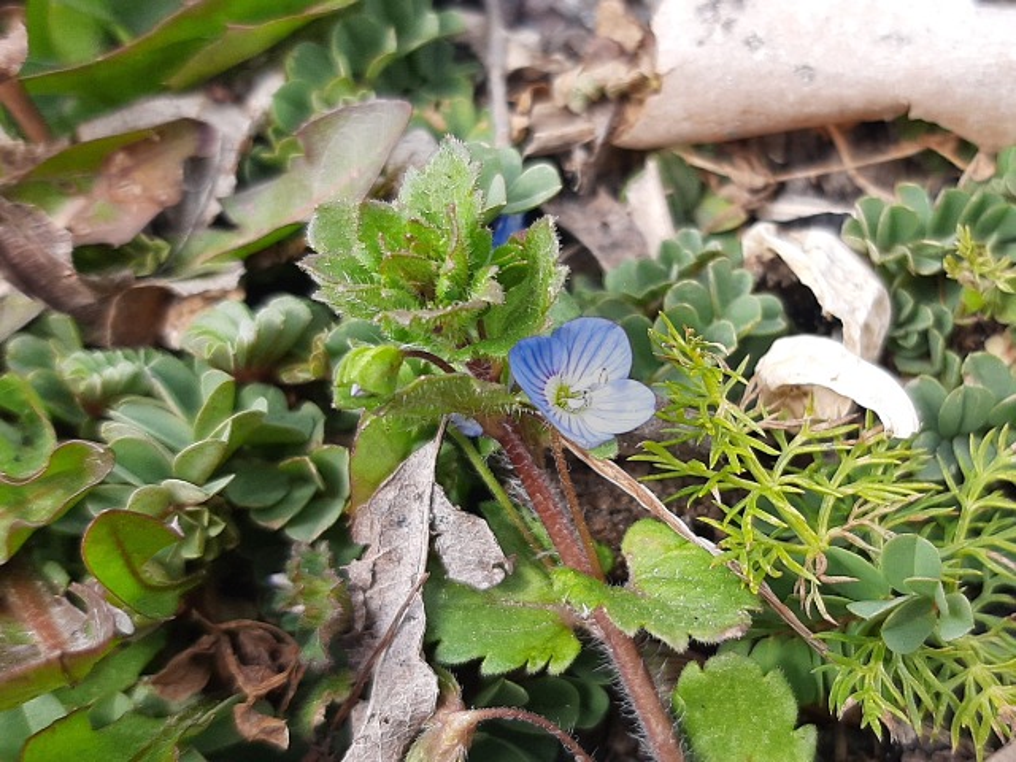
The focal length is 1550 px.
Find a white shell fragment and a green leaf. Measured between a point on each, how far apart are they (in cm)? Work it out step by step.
White shell fragment: at (831, 383), depth ≈ 12.9 cm
Green leaf: at (305, 181), depth ≈ 14.6 cm
Gap in the image plane ≈ 5.0 cm
Depth gap = 14.6 − 12.9 = 1.7 cm
Straight-line distance = √(gap in the image plane² + depth gap²) = √(5.0² + 1.7²) = 5.3 cm
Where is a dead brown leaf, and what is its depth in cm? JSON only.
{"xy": [240, 673], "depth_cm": 12.5}
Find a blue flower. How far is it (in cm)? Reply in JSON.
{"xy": [583, 380], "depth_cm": 12.7}
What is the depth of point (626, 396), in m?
0.126
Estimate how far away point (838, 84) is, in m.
0.152
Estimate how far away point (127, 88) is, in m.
0.154
